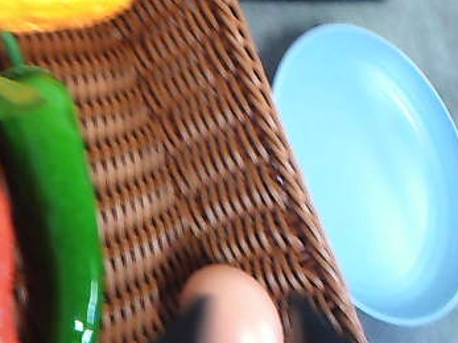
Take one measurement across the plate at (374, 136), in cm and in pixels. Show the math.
True size ≈ 20.7 cm
Edge pixels: (330, 24), (441, 314)
Apparent size = sqrt((441 - 330)^2 + (314 - 24)^2) = 311 px
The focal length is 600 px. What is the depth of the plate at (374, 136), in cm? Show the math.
Depth = focal length * true size / apparent size = 600 * 20.7 / 311 = 39.9 cm
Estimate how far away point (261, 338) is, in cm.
25.7
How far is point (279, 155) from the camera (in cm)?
28.0
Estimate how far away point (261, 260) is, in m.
0.286
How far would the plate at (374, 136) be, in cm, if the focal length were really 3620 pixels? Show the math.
Depth = focal length * true size / apparent size = 3620 * 20.7 / 311 = 240.9 cm
